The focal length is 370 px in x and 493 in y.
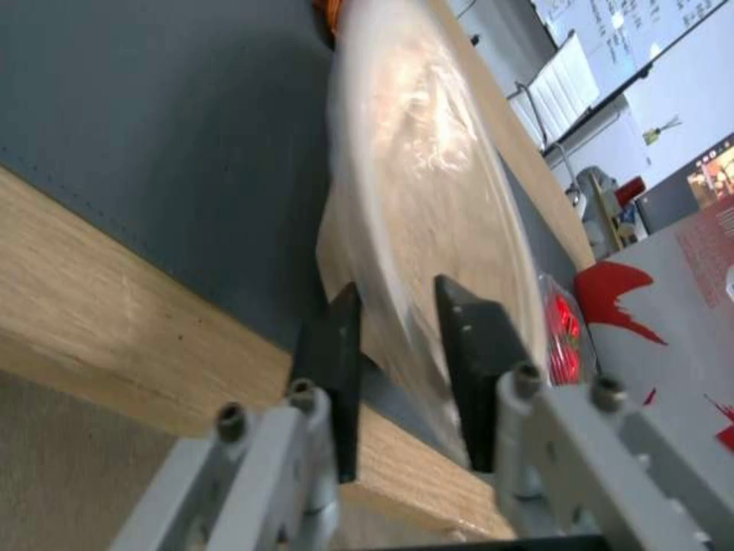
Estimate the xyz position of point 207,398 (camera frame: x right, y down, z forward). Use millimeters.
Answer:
(-53, 30, 123)

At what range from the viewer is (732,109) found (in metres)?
2.643

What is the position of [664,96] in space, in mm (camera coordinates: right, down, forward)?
(2148, -991, 2643)

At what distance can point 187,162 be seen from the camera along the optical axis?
0.148 metres

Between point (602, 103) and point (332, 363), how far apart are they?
3.342 m

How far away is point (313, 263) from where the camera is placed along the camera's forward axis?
18.1cm

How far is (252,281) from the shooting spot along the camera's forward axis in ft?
0.497

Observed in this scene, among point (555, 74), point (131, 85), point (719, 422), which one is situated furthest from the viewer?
point (555, 74)

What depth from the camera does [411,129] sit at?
0.206m

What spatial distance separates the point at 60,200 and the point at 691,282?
2.107 ft

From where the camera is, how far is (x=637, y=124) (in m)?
2.780

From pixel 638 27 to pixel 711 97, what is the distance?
2.518ft

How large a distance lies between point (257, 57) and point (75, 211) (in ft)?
0.400

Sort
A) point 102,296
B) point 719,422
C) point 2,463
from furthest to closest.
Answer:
1. point 2,463
2. point 719,422
3. point 102,296

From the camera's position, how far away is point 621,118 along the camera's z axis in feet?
9.051

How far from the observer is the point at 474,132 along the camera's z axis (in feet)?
0.742

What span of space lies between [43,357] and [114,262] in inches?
1.11

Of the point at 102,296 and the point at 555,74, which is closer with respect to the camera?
the point at 102,296

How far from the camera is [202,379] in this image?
4.88 inches

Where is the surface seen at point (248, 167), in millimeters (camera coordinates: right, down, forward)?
(-55, -39, 171)

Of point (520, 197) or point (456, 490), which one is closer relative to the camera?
point (456, 490)

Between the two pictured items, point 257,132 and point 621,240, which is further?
point 621,240

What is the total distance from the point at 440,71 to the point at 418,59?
0.018 metres
